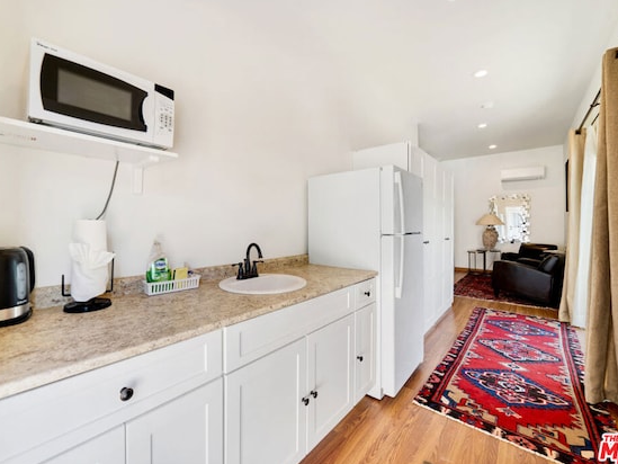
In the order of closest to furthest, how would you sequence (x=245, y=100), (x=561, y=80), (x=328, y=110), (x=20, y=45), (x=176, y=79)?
(x=20, y=45)
(x=176, y=79)
(x=245, y=100)
(x=328, y=110)
(x=561, y=80)

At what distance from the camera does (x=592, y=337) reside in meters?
1.86

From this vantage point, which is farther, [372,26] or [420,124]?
[420,124]

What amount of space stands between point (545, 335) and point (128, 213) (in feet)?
13.2

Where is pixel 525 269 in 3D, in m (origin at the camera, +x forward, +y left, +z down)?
(4.11, -3.05, 0.53)

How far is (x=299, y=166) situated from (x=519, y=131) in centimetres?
472

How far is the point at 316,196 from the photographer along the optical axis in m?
2.24

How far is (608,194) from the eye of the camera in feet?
5.71

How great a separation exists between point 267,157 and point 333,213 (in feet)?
2.15

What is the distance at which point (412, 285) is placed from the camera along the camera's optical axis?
2172 millimetres

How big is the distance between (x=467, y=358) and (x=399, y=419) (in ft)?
3.82

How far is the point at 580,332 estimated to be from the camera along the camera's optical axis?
317cm

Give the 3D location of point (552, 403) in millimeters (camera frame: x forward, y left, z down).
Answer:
(1955, -1620, 1151)

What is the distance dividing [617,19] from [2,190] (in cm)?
403

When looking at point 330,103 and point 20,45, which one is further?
point 330,103

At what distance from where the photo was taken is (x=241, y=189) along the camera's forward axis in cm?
182

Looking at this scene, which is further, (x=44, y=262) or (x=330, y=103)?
(x=330, y=103)

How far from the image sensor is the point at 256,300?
1195 millimetres

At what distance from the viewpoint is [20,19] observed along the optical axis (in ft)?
3.28

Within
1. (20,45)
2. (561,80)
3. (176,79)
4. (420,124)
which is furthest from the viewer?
(420,124)

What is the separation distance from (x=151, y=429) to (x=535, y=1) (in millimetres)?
3146

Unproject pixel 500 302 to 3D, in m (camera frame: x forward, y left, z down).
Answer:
(4.27, -2.82, 1.04)

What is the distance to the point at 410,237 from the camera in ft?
6.89
